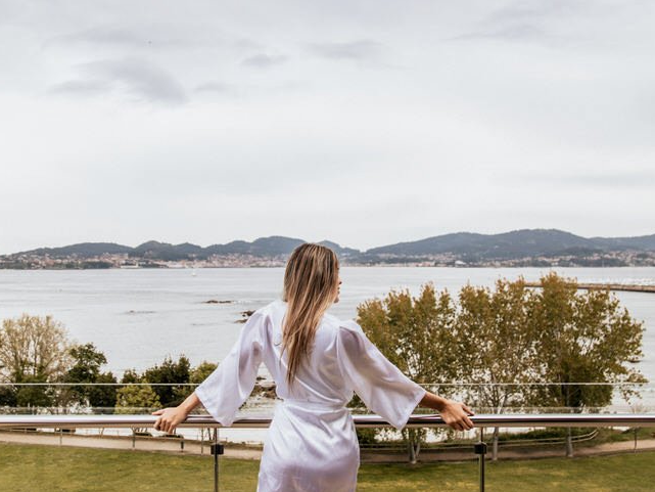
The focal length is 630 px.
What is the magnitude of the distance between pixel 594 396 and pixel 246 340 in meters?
11.2

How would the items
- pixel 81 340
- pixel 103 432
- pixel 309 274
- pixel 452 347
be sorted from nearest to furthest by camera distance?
pixel 309 274
pixel 103 432
pixel 452 347
pixel 81 340

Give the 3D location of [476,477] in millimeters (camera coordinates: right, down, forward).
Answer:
(677, 1051, 2928)

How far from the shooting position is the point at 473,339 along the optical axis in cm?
3923

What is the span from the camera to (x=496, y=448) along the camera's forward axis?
2.89 meters

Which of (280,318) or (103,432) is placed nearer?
(280,318)

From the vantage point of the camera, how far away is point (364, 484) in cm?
298

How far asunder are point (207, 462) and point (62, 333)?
51111 millimetres

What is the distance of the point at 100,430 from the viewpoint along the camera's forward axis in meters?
2.94

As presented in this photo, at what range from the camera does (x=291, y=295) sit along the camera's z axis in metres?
1.95

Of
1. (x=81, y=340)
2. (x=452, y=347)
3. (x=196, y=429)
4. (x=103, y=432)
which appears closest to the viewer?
(x=196, y=429)

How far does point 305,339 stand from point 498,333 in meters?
39.3

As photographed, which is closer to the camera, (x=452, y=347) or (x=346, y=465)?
(x=346, y=465)

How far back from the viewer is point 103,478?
10.7 ft

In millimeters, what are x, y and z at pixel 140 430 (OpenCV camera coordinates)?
(-800, 787, 2719)

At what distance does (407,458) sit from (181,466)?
1249 millimetres

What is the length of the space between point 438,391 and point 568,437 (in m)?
8.70

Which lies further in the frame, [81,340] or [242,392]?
[81,340]

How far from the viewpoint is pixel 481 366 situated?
39.0 m

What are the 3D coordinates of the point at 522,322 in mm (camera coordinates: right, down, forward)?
(12024, 4742, 39483)

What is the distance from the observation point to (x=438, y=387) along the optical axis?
7720 millimetres

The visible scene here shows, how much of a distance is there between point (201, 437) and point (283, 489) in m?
0.89

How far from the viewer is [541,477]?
315cm
